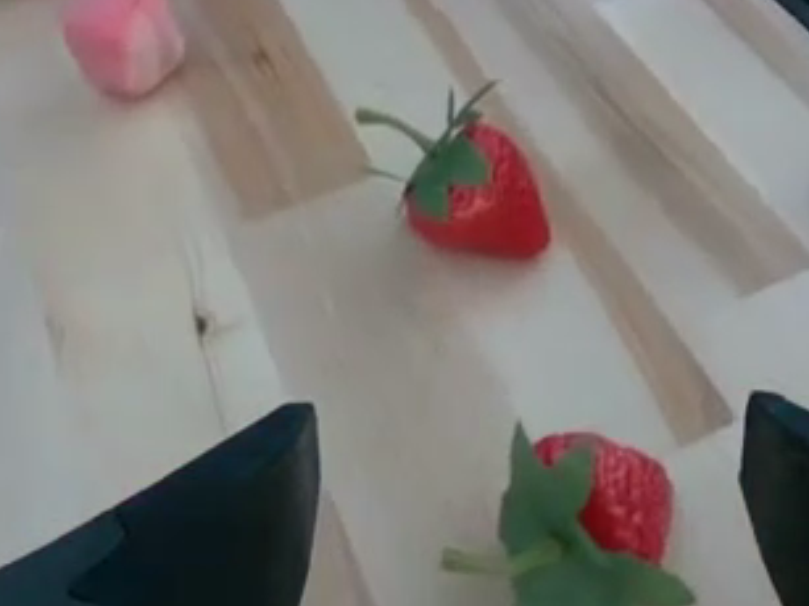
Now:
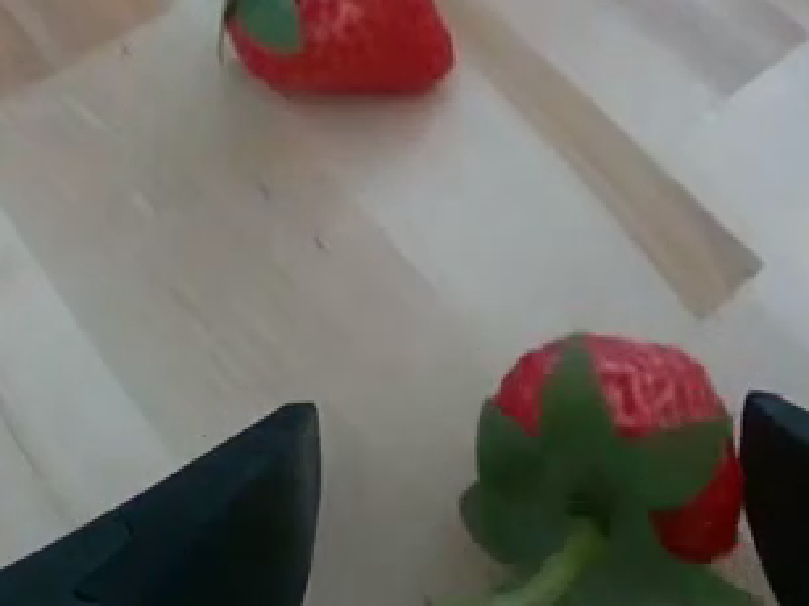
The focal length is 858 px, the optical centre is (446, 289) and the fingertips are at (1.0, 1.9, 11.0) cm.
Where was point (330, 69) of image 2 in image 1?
[464, 237]
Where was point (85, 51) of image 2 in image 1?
[314, 195]
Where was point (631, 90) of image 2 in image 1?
[673, 283]
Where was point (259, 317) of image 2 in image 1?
[388, 388]
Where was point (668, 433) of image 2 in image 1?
[614, 495]
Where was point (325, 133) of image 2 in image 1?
[455, 276]
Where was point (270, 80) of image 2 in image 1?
[426, 236]
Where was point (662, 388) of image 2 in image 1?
[617, 469]
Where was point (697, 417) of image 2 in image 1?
[634, 492]
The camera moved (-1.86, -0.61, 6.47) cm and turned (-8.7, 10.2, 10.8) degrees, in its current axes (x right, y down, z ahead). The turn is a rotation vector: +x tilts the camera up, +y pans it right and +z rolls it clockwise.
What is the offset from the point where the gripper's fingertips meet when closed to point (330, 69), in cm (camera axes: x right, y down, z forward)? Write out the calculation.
In image 1: (464, 237)
Lens distortion: small
With the camera's turn undone = (464, 237) rotated by (8.7, -10.2, -10.8) degrees = (286, 115)
Shift in y = 115 - 69 = 46 px
Pixels from centre = 115 - 289 = -174 px
Depth = (focal length × move down - pixels from centre × move ahead) / shift = (858 × (-0.61) - (-174) × 6.47) / 46 = (-523.38 - (-1125.78)) / 46 = 602.4 / 46 = 13.1 cm
Right of the camera = (x - centre x) × depth / focal length = (330 - 446) × 13.1 / 858 = -1.8 cm
Down from the camera = (y - centre y) × depth / focal length = (69 - 289) × 13.1 / 858 = -3.4 cm
Offset = (right, down, depth) - fingertips = (-1.8, -3.4, 13.1) - (1.0, 1.9, 11.0) = (-2.8, -5.3, 2.1) cm
Between the fingers? no
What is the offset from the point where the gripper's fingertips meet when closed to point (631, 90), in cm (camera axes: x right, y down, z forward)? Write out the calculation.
In image 1: (673, 283)
Lens distortion: small
With the camera's turn undone = (673, 283) rotated by (8.7, -10.2, -10.8) degrees = (501, 126)
Shift in x = 501 - 631 = -130 px
Pixels from centre = 501 - 446 = 55 px
Depth = (focal length × move right - pixels from centre × move ahead) / shift = (858 × (-1.86) - 55 × 6.47) / (-130) = (-1595.88 - 355.85) / (-130) = -1951.73 / (-130) = 15.0 cm
Right of the camera = (x - centre x) × depth / focal length = (631 - 446) × 15.0 / 858 = 3.2 cm
Down from the camera = (y - centre y) × depth / focal length = (90 - 289) × 15.0 / 858 = -3.5 cm
Offset = (right, down, depth) - fingertips = (3.2, -3.5, 15.0) - (1.0, 1.9, 11.0) = (2.2, -5.4, 4.0) cm
Between the fingers? no
